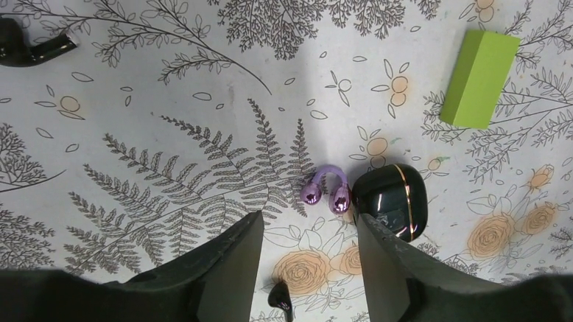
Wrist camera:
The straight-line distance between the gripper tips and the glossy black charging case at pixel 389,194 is 52 mm.
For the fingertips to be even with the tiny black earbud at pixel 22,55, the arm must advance 37 mm.
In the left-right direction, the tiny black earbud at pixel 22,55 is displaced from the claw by 115 mm to the left.
